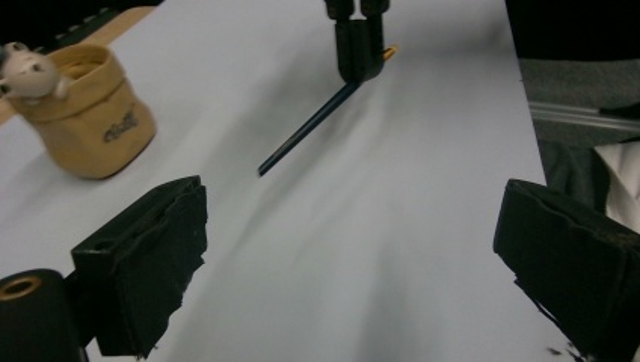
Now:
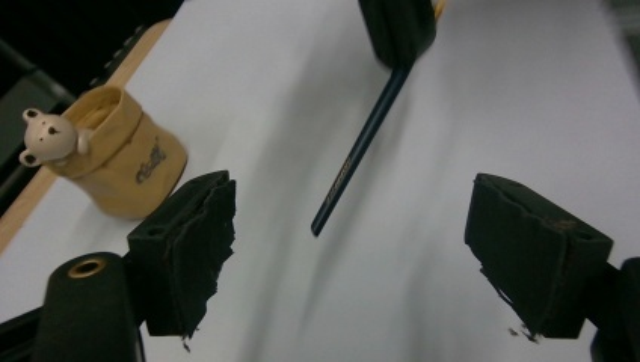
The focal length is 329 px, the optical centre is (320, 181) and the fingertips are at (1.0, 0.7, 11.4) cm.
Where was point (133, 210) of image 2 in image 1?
[90, 168]
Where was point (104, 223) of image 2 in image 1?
[54, 177]
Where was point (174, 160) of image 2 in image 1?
[143, 130]
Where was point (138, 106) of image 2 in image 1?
[121, 70]
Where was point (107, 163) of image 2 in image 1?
[80, 114]
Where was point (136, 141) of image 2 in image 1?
[113, 101]
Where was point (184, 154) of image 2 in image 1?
[154, 128]
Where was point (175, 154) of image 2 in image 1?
[146, 125]
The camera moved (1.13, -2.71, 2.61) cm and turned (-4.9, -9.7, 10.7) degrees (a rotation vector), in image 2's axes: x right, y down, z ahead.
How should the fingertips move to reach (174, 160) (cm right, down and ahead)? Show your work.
Same point in image 1: (143, 130)
Lens distortion: small
Corrected for the turn = (143, 130) rotated by (4.9, 9.7, -10.7) degrees = (199, 133)
Parallax in y = 133 - 160 = -27 px
Pixels from centre = 133 - 181 = -48 px
Depth = (focal length * move down - pixels from centre * move ahead) / parallax = (329 * (-2.71) - (-48) * 2.61) / (-27) = (-891.59 - (-125.28)) / (-27) = -766.31 / (-27) = 28.4 cm
Right of the camera = (x - centre x) * depth / focal length = (174 - 320) * 28.4 / 329 = -12.6 cm
Down from the camera = (y - centre y) * depth / focal length = (160 - 181) * 28.4 / 329 = -1.8 cm
From the fingertips = (right, down, depth) - fingertips = (-12.6, -1.8, 28.4) - (1.0, 0.7, 11.4) = (-13.6, -2.5, 17.0) cm
Between the fingers? no
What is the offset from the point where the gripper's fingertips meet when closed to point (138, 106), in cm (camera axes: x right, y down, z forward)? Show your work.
Same point in image 1: (121, 70)
Lens distortion: small
Corrected for the turn = (121, 70) rotated by (4.9, 9.7, -10.7) degrees = (168, 81)
Parallax in x = 168 - 138 = 30 px
Pixels from centre = 168 - 320 = -152 px
Depth = (focal length * move right - pixels from centre * move ahead) / parallax = (329 * 1.13 - (-152) * 2.61) / 30 = (371.77 - (-396.72)) / 30 = 768.49 / 30 = 25.6 cm
Right of the camera ≈ -14.3 cm
Down from the camera ≈ -5.9 cm
From the fingertips = (right, down, depth) - fingertips = (-14.3, -5.9, 25.6) - (1.0, 0.7, 11.4) = (-15.3, -6.6, 14.2) cm
Between the fingers? no
